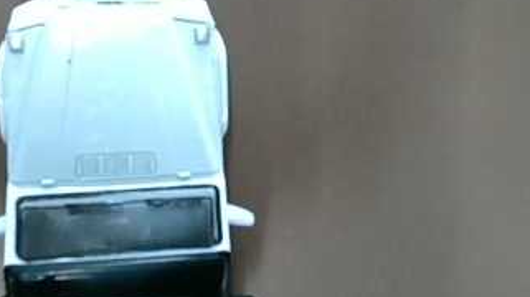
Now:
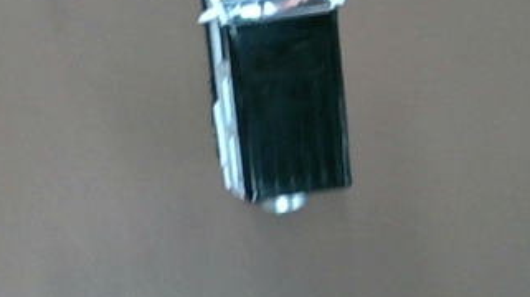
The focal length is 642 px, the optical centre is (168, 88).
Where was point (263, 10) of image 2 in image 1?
moved
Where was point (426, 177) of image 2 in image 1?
[384, 240]
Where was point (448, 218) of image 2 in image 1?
out of view
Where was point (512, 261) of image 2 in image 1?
out of view
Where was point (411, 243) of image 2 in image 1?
out of view
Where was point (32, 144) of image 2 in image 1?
out of view
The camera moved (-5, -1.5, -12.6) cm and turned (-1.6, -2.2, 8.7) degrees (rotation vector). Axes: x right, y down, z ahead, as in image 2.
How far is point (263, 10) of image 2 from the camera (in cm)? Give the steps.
Same point in image 1: it moved, so can't triangulate
Depth ≈ 23.8 cm
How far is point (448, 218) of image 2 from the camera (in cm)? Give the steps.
Same point in image 1: out of view, so can't triangulate
Depth ≈ 30.3 cm
